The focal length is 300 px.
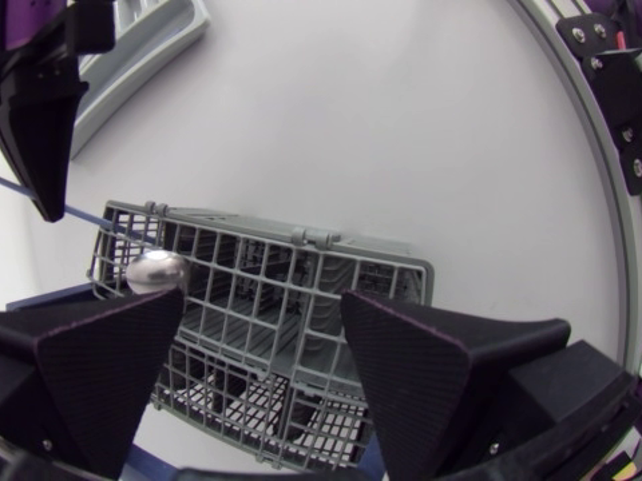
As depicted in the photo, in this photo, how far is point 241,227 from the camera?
15.0cm

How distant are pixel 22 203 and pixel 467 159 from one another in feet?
2.645

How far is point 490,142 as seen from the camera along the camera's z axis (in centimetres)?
22.0

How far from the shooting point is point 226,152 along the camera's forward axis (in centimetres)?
28.2

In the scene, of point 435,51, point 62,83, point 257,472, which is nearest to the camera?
point 62,83

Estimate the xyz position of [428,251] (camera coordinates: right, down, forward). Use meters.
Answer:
(0.090, 0.010, 0.241)

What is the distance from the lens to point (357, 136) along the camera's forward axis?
24.9cm

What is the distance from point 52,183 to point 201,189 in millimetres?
183

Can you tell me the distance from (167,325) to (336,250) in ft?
0.260

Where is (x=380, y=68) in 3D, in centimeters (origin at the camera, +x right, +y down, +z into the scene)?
(5.9, -15.1, 23.7)

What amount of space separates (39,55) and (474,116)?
29.8 cm

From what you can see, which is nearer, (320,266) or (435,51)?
(320,266)

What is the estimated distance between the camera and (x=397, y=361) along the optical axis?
71 millimetres

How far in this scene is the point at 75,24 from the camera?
0.058 metres

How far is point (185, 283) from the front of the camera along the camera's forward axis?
15.5cm

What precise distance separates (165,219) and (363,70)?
210 mm

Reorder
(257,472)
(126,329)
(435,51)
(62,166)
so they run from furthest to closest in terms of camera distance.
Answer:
(257,472)
(435,51)
(62,166)
(126,329)

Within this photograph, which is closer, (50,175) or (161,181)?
(50,175)

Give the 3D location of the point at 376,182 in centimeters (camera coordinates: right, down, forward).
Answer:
(4.7, -4.8, 24.8)

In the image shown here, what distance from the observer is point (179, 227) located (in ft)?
0.524

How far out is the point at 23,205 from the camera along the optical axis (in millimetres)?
427

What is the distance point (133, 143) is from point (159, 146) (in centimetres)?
5.3

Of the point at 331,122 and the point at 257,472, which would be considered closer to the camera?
the point at 331,122
